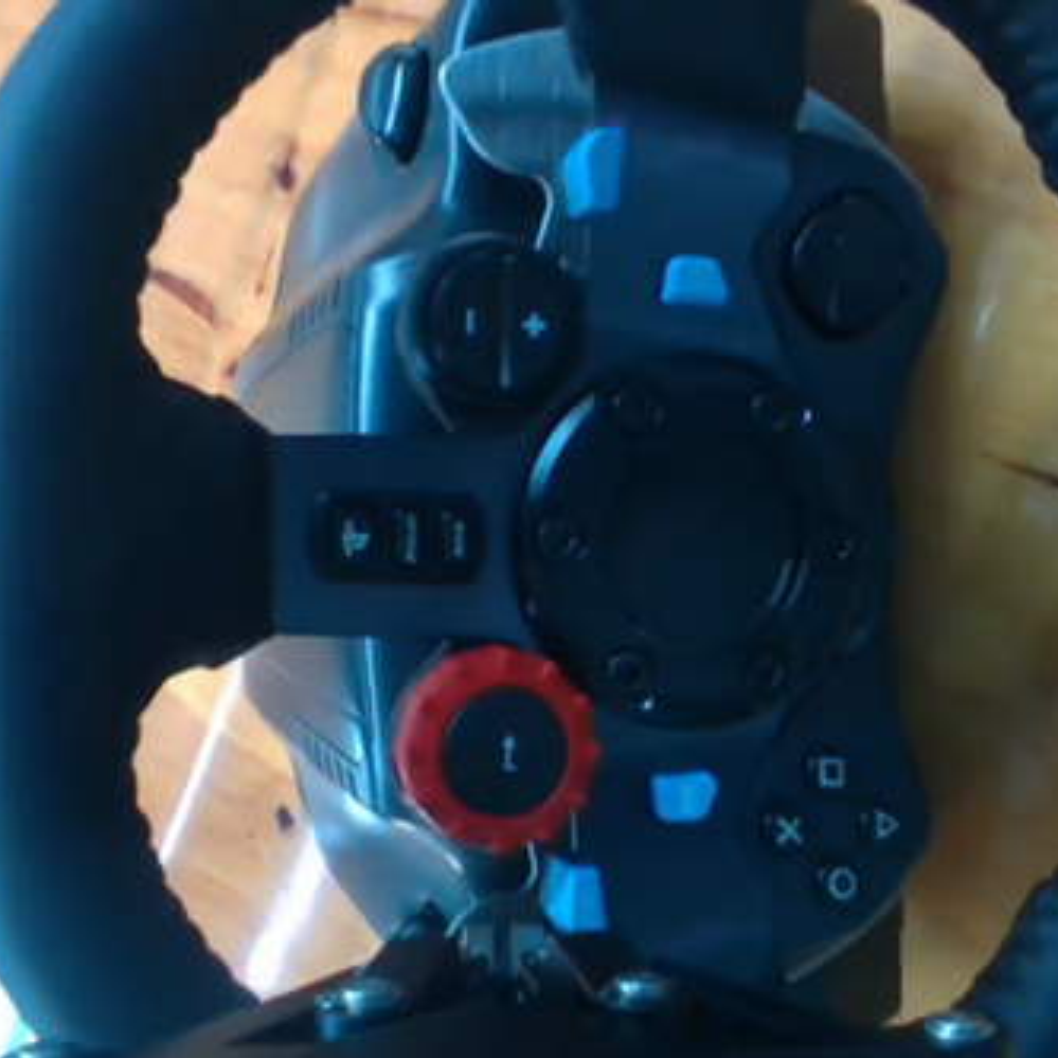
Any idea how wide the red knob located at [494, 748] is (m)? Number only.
0.037
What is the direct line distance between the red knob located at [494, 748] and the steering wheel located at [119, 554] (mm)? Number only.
74
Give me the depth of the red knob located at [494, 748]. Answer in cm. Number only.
25.3
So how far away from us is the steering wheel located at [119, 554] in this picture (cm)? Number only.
22.2
